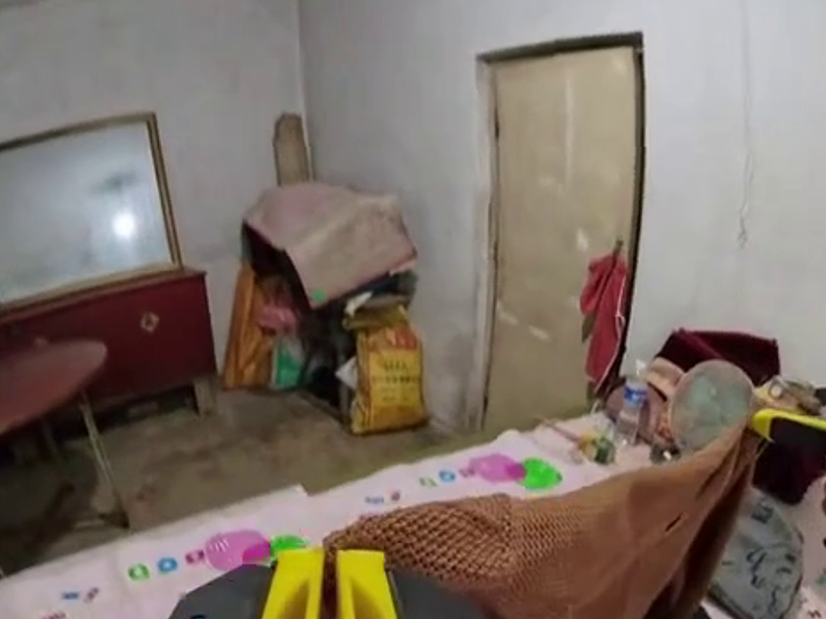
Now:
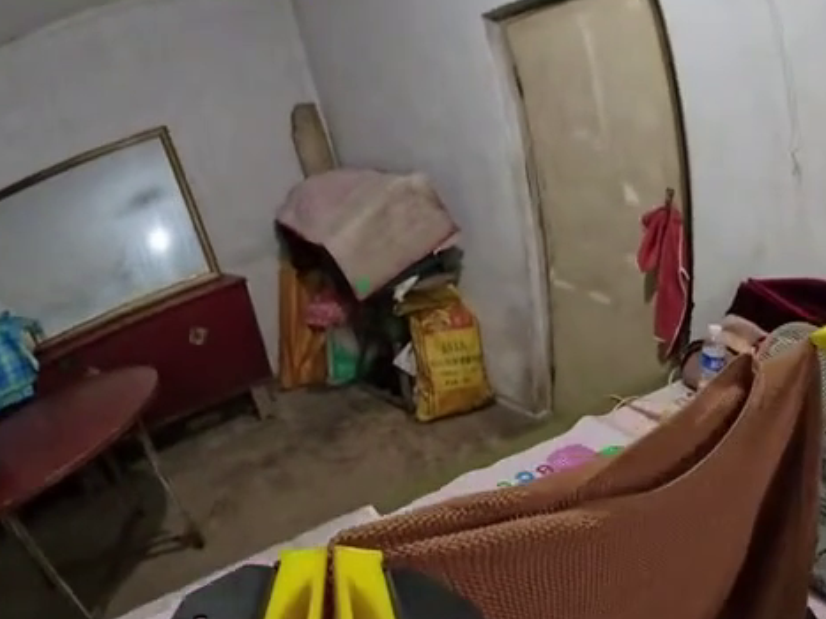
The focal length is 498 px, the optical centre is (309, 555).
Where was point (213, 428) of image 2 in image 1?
[150, 418]
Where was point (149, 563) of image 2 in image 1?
[73, 536]
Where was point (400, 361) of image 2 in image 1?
[342, 374]
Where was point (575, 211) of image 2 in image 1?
[528, 251]
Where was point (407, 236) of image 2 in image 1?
[367, 254]
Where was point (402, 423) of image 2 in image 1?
[336, 432]
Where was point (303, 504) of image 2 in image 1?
[230, 497]
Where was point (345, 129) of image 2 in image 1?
[325, 144]
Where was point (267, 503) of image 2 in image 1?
[196, 491]
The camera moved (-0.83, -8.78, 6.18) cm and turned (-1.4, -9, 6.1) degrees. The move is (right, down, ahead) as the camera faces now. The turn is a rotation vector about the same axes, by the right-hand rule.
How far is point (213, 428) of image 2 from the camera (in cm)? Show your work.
In image 1: (150, 418)
Lens distortion: small
Without the rotation = (150, 418) rotated by (1.4, 9, -6.1) degrees = (218, 423)
Disparity in x = 218 − 213 = 5 px, too small to triangulate
Depth ≈ 353.7 cm
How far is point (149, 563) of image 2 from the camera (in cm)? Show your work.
In image 1: (73, 536)
Lens distortion: too large to triangulate
Depth ≈ 259.6 cm
